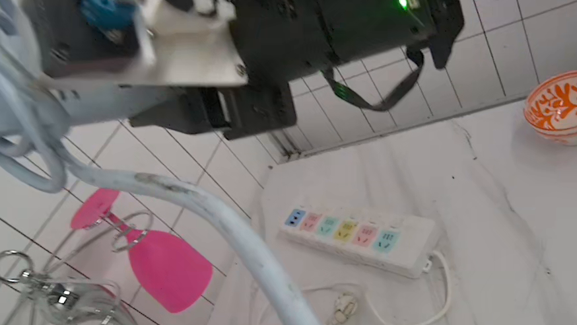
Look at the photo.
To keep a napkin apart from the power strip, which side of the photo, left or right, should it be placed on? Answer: left
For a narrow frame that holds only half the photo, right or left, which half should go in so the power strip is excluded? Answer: left
